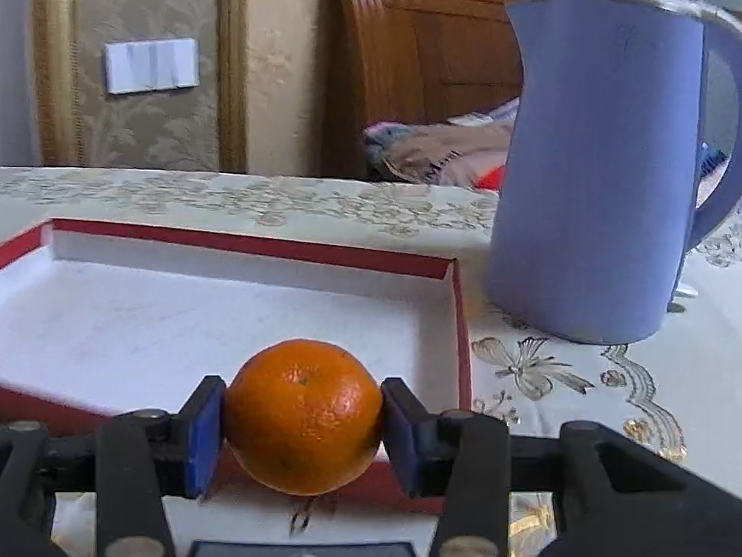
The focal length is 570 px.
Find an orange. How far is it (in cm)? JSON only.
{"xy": [303, 408], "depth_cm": 12.0}
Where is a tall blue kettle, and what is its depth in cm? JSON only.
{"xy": [599, 219], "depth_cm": 33.0}
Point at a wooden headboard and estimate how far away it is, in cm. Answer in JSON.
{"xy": [422, 46], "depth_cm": 129.8}
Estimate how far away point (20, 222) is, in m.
0.524
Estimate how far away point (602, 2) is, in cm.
29.2
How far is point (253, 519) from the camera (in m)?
0.224
